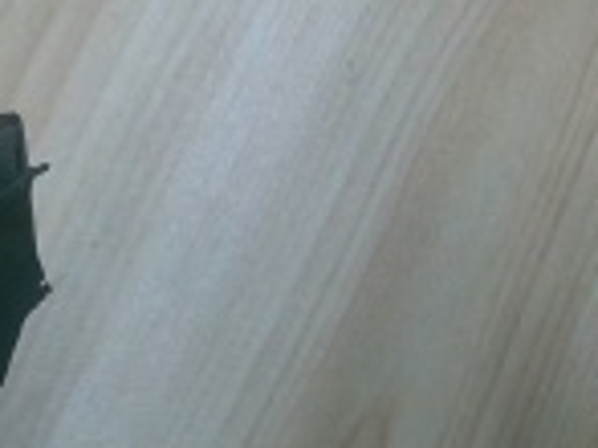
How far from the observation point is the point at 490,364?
0.453 feet

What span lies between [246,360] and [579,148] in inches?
2.56

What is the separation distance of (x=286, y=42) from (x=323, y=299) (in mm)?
50

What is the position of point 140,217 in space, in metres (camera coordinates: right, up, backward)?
(-0.029, 0.001, -0.159)

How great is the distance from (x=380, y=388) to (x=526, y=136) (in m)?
0.05

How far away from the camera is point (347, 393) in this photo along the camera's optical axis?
0.463 feet

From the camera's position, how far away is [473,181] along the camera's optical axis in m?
0.15

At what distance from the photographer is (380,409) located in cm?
13.9

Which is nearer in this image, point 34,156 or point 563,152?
point 563,152

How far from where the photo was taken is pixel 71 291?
157 millimetres

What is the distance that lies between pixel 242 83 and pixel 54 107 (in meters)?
0.04

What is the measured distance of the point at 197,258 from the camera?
0.505ft

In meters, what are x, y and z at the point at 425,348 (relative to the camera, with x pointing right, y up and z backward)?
(0.020, -0.019, -0.141)

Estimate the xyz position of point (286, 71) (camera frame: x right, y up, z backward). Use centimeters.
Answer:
(-0.2, 2.8, -16.2)

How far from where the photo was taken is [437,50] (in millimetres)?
157

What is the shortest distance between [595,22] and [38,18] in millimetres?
109

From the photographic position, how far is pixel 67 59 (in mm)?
174

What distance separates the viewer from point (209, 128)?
162 millimetres

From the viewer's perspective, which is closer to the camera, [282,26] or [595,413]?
[595,413]

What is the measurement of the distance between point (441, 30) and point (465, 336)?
5.5 cm
